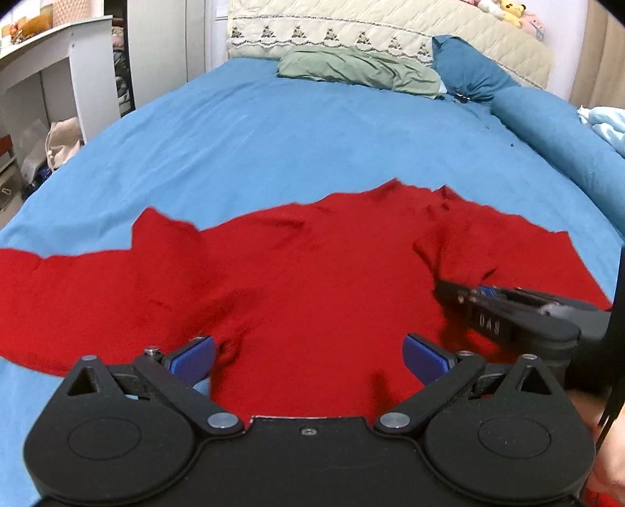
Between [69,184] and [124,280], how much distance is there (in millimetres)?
233

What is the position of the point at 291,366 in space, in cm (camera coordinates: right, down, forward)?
(-1.3, 5.9, 17.3)

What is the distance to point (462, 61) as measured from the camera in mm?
909

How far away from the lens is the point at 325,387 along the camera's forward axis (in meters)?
0.166

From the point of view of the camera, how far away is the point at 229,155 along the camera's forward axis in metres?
0.366

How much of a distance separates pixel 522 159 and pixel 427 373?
73.9 cm

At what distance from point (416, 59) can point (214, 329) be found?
1.443m

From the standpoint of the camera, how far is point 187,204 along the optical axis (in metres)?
0.280

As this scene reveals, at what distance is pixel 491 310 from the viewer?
16.1 centimetres

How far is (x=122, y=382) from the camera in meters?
0.078

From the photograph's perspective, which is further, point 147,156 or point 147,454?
point 147,156

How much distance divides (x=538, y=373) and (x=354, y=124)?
545 mm

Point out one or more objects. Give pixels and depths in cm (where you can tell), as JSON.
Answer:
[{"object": "blue bedsheet", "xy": [296, 148], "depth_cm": 39.8}, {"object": "rolled blue duvet", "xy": [558, 132]}, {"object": "green pillow", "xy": [359, 70], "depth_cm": 81.8}, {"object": "white desk", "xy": [58, 66]}, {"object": "quilted headboard", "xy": [390, 31], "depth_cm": 94.3}]

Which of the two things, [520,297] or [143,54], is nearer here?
[520,297]

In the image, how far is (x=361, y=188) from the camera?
33.3 centimetres

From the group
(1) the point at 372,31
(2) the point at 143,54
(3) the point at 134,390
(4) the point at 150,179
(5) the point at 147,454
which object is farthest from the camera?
(1) the point at 372,31

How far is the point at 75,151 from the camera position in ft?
1.769

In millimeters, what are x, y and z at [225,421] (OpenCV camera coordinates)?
(-20, 36, 60)
